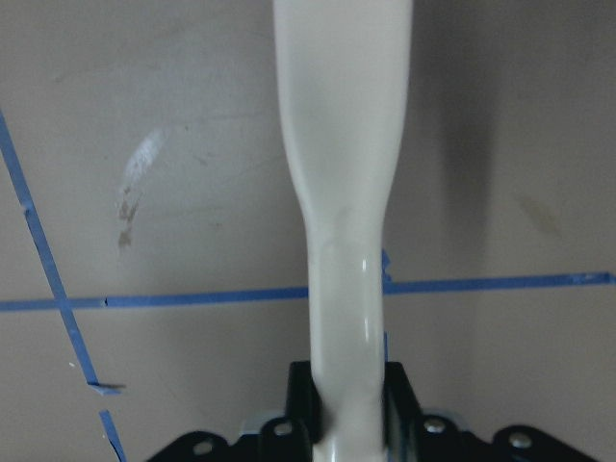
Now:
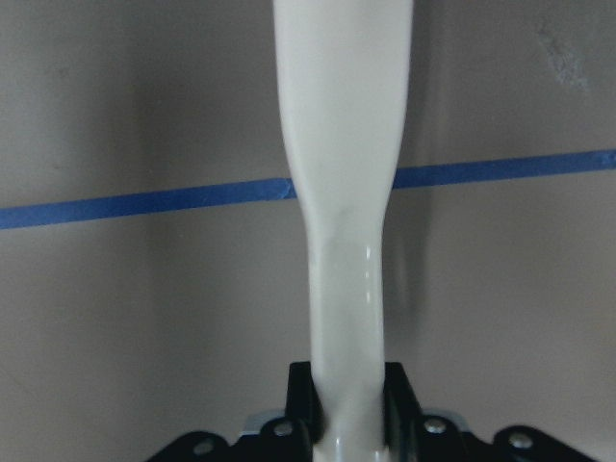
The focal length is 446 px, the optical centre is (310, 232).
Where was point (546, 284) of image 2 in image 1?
[533, 359]
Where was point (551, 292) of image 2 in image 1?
[537, 364]
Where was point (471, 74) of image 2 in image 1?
[474, 228]
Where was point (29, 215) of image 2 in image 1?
[191, 299]
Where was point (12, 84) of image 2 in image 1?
[190, 230]
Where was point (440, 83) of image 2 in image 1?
[452, 232]
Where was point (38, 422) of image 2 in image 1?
[184, 420]
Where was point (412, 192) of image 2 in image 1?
[434, 296]
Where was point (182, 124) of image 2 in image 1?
[286, 253]
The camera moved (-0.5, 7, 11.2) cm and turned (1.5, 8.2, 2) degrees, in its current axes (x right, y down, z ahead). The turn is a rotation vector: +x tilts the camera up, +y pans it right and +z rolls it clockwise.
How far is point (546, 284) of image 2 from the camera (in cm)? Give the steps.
Match in image 1: (533, 359)
Lens distortion: small
With the camera's turn undone = (533, 359) rotated by (-1.5, -8.2, -2) degrees = (464, 357)
Disparity in x = 464 - 546 = -82 px
Pixels from centre = 464 - 310 = 154 px
Depth = (focal length * move right - pixels from centre * move ahead) / disparity = (446 * (-0.5) - 154 * 11.2) / (-82) = (-223 - 1724.8) / (-82) = -1947.8 / (-82) = 23.8 cm
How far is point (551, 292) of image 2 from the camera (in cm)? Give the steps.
Match in image 1: (537, 364)
Lens distortion: small
With the camera's turn undone = (537, 364) rotated by (-1.5, -8.2, -2) degrees = (467, 362)
Disparity in x = 467 - 551 = -84 px
Pixels from centre = 467 - 310 = 157 px
Depth = (focal length * move right - pixels from centre * move ahead) / disparity = (446 * (-0.5) - 157 * 11.2) / (-84) = (-223 - 1758.4) / (-84) = -1981.4 / (-84) = 23.6 cm
